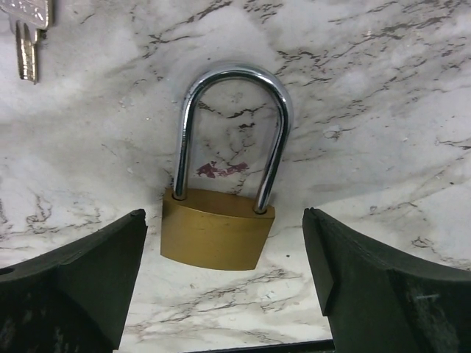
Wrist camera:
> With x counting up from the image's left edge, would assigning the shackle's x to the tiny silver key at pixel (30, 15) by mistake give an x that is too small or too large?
too large
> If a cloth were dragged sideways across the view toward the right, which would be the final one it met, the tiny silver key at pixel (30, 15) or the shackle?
the shackle
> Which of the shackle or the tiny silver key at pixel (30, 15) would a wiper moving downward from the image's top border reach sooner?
the tiny silver key
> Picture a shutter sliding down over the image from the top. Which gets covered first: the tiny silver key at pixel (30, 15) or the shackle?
the tiny silver key
